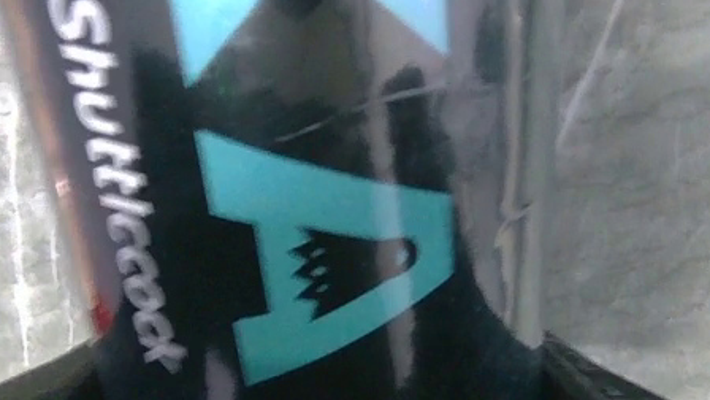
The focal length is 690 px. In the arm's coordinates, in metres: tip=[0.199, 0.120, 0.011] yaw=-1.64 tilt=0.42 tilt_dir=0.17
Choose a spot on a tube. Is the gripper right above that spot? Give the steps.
Tube: at (328, 172)
Where the gripper would land: (336, 319)
Offset right in the image ~ 0.009 m
Offset up in the image ~ 0.059 m
Image right, in the arm's axes = (cos(yaw), sin(yaw)) = (cos(-1.64), sin(-1.64)) = (-0.069, -0.998)
Image up, in the arm's axes = (-sin(yaw), cos(yaw)) = (0.998, -0.069)
Move = offset right * image right + offset up * image up = 0.009 * (-0.069, -0.998) + 0.059 * (0.998, -0.069) = (0.058, -0.013) m
New position = tip + move = (0.199, 0.120) + (0.058, -0.013) = (0.257, 0.107) m
Distance to move = sqrt(0.058**2 + (-0.013)**2) = 0.059 m
Lined up (within 0.02 m)? 0.059 >= 0.02, so no
